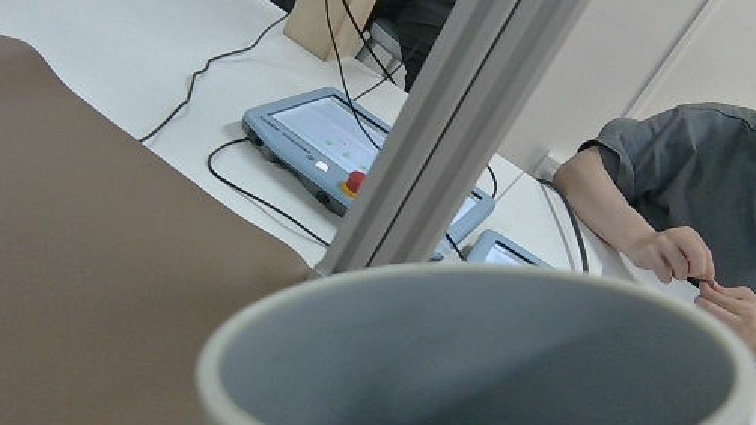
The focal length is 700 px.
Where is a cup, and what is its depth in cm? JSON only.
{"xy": [408, 413], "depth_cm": 14.8}
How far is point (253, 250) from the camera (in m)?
0.523
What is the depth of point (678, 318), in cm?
12.1
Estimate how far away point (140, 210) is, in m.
0.504
